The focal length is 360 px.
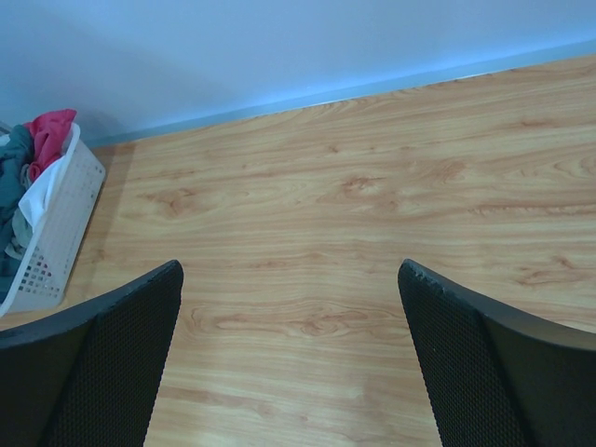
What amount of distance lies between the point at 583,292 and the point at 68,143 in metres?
0.756

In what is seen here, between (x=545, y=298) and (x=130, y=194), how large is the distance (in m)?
0.646

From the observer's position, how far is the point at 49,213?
0.568m

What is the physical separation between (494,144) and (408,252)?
0.172 meters

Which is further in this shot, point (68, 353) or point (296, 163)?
point (296, 163)

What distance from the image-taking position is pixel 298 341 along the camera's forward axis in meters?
0.439

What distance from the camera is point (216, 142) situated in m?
0.630

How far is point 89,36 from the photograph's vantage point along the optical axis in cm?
53.1

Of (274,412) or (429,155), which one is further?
(429,155)

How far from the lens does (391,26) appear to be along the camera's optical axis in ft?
1.518

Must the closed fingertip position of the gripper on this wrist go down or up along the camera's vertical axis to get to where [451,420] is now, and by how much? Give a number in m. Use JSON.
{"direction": "down", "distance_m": 0.038}

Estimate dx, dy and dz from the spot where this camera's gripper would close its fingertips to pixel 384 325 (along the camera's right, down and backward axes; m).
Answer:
(0.103, 0.097, -0.260)

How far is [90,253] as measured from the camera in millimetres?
644

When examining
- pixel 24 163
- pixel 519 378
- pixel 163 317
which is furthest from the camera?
pixel 24 163

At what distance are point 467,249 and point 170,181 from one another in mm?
484

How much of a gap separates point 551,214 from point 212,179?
47.0 centimetres

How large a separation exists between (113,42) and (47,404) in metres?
0.601

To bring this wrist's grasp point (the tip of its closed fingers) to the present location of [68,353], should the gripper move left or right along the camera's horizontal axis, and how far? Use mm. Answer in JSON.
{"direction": "left", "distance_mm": 46}

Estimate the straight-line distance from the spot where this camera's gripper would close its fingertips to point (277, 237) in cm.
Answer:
36.0

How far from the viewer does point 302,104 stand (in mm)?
586

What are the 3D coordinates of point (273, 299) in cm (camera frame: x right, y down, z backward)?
(-2.7, 10.2, -47.4)

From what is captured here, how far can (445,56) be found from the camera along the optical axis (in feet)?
1.617

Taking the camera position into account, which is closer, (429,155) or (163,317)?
(163,317)

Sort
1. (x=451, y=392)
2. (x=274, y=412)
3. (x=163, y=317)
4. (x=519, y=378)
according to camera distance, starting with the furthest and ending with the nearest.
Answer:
1. (x=274, y=412)
2. (x=163, y=317)
3. (x=451, y=392)
4. (x=519, y=378)

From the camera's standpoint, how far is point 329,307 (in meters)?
0.441

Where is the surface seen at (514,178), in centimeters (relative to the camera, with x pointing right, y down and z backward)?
(25.6, -5.1, -41.5)

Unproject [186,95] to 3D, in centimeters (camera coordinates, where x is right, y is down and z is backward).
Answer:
(-18.8, -22.1, -62.8)
